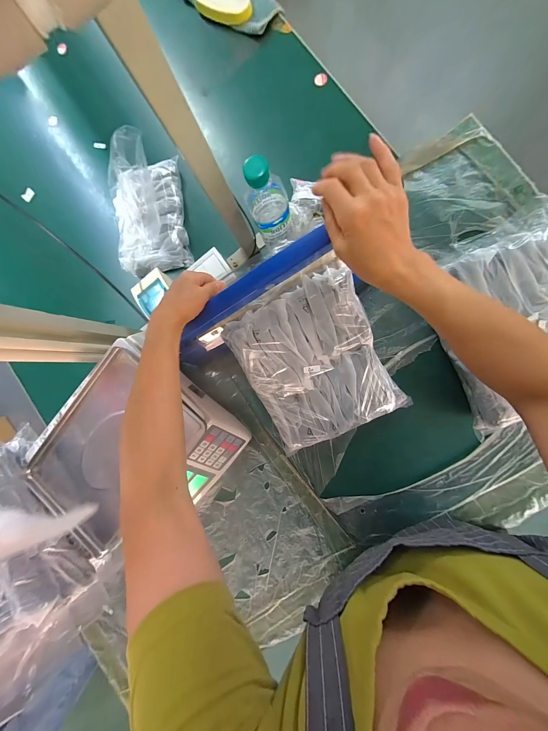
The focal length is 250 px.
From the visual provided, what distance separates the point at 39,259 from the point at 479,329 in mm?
1147

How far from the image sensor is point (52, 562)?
1.280 feet

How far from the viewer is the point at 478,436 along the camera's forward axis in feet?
1.320

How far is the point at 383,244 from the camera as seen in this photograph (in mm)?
248

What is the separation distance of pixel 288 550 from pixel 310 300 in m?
0.461

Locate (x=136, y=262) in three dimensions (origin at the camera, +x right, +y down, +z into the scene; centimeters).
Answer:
(-29.9, -22.4, 55.5)

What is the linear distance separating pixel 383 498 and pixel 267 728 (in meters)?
0.364

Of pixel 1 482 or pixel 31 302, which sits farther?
pixel 31 302

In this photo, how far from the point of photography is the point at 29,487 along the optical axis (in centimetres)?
41.9

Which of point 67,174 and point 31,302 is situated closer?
point 67,174

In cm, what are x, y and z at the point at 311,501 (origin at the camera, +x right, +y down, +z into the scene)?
(6.9, 25.3, 47.5)

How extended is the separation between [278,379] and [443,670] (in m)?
0.309

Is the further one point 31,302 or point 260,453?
point 31,302

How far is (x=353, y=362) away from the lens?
0.396 meters

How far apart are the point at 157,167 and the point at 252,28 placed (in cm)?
35.7

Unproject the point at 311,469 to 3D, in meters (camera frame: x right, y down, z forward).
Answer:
(0.071, 0.193, 0.476)

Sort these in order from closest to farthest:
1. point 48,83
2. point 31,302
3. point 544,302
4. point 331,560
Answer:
point 544,302 < point 331,560 < point 48,83 < point 31,302

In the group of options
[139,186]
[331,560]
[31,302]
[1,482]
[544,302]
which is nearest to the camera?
[544,302]

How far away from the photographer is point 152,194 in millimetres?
529

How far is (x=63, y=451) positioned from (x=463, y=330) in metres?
0.682

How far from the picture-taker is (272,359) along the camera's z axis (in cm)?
38.2

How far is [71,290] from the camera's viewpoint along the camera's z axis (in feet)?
2.984

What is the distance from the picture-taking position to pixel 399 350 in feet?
1.463
